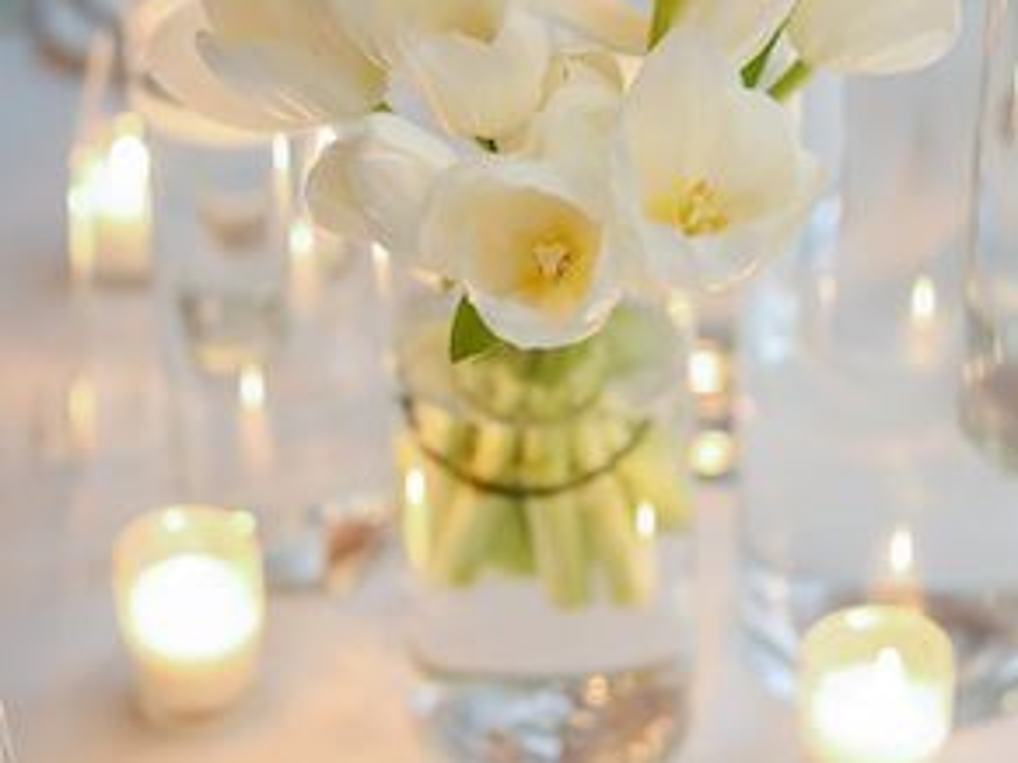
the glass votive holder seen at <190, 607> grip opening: 5 cm.
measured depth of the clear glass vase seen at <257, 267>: 137 cm.
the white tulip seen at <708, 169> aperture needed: 7 cm.
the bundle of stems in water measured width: 8 cm.
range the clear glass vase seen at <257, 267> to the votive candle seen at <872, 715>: 28 cm.
